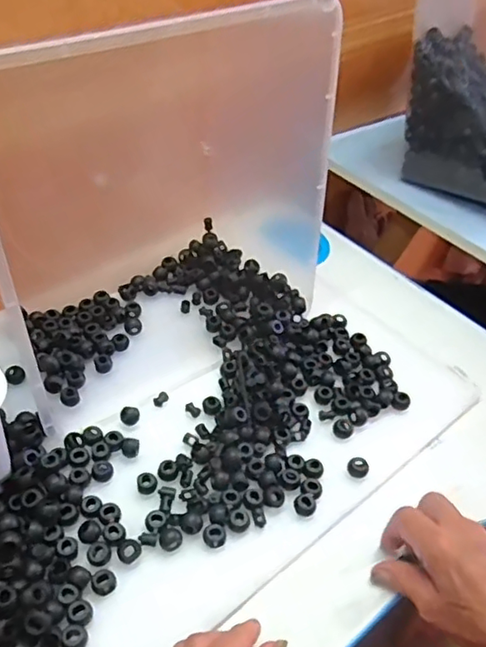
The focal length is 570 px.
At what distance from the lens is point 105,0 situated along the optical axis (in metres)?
0.49

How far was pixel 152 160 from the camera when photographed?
23.14 inches

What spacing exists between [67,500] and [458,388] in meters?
0.40

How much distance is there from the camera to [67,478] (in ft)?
1.45

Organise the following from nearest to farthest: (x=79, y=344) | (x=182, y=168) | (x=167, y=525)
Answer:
(x=167, y=525) → (x=79, y=344) → (x=182, y=168)

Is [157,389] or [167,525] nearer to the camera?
[167,525]

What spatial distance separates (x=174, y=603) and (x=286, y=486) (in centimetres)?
12.9

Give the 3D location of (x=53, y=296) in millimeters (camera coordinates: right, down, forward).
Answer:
(-190, -27, 570)

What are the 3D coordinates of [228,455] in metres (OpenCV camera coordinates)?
(-0.012, 0.109, 0.464)

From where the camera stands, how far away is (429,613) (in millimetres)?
380

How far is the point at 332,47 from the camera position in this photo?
1.535 ft

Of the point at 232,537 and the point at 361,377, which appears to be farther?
the point at 361,377

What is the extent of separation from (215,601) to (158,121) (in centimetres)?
43.4

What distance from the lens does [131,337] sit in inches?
22.21

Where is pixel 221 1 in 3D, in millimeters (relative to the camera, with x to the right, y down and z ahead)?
(-22, -304, 573)

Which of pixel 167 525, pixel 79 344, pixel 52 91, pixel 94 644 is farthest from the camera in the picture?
pixel 79 344

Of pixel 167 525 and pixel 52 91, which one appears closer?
pixel 167 525

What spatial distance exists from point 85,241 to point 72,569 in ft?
1.05

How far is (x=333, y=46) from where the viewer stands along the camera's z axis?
46.8 centimetres

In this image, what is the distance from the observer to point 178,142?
0.59 metres

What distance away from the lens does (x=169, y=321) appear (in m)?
0.59

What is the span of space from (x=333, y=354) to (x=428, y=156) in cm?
28.3

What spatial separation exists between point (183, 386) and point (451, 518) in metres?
0.25
